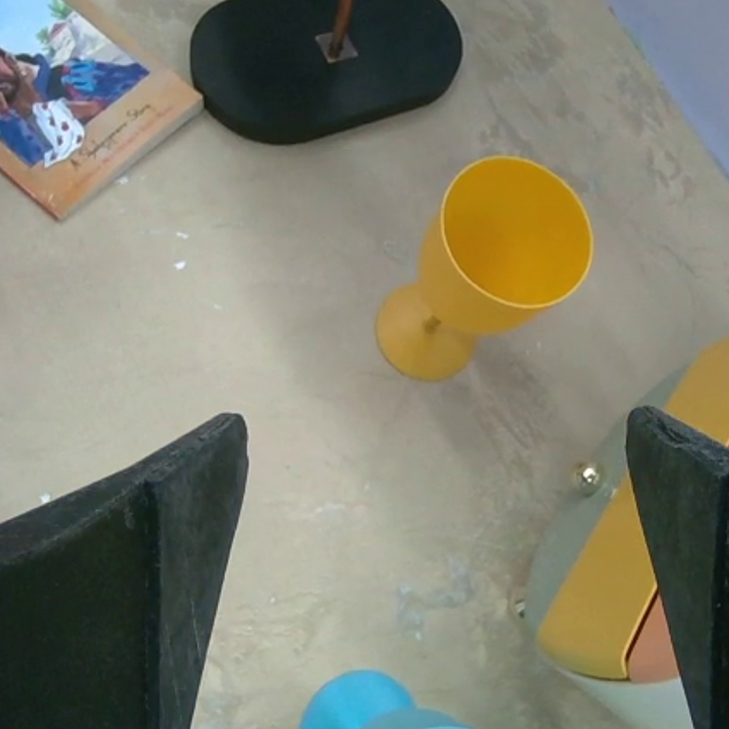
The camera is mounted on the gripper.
After rotating the image 360 degrees, is the blue cup near column 391, row 716 on the left or right of the yellow cup near column 505, row 253?
left

Suppose a gust pushed the yellow cup near column 505, row 253 leftward in the camera's view. Would that bring it nearer to the blue cup near column 391, row 716 side to side?
yes

